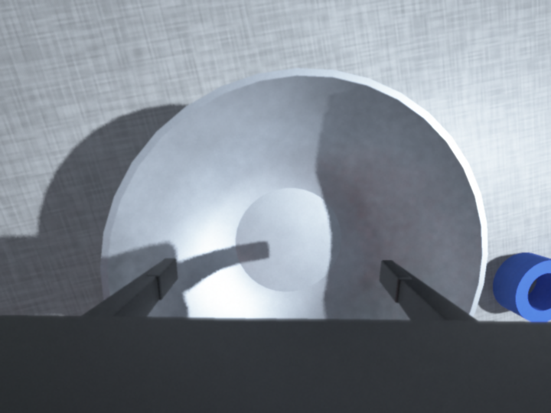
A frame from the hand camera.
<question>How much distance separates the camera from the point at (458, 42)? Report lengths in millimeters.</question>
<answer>182 mm</answer>
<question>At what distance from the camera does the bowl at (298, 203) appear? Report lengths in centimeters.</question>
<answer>18 cm</answer>
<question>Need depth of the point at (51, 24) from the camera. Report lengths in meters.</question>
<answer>0.15 m</answer>
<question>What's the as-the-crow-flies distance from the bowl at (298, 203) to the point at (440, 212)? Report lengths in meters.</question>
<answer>0.09 m</answer>
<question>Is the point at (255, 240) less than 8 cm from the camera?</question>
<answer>No</answer>
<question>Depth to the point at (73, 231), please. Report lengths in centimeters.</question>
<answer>17 cm</answer>
